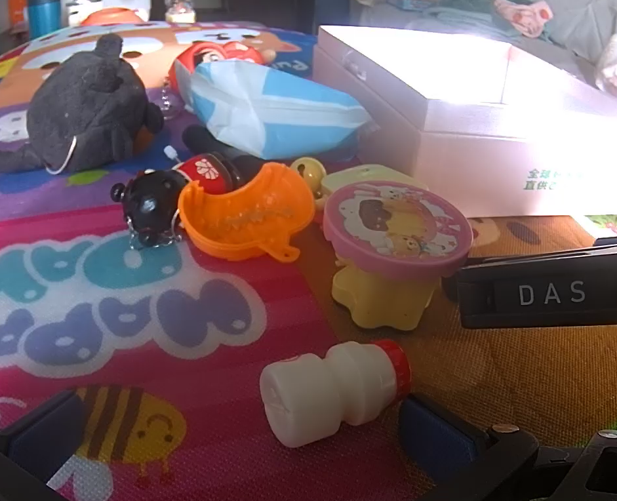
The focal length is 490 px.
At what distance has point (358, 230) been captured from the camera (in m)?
0.17

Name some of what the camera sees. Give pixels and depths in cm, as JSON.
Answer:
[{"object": "white bottle", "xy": [334, 391], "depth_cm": 13.5}, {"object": "pink-lidded toy", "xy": [397, 230], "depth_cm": 16.8}]

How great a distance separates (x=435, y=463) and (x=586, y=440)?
0.08 metres

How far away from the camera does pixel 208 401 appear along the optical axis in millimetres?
152

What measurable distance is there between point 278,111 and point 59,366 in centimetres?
17.1

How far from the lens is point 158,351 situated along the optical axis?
168mm

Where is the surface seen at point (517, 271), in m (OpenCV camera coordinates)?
(0.061, 0.005, 0.133)

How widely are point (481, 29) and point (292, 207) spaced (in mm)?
1427

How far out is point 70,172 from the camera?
0.28 m

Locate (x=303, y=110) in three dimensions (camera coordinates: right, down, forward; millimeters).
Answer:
(-1, -74, 252)

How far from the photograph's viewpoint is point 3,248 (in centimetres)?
20.6

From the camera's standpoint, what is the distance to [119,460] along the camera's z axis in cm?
12.9

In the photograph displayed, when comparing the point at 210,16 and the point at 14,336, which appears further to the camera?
the point at 210,16

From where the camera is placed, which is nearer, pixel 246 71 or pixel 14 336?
pixel 14 336

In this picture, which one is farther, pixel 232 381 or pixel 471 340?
pixel 471 340

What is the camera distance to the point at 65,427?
0.368 feet

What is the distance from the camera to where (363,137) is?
26.6 cm

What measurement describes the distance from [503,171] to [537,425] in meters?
0.14
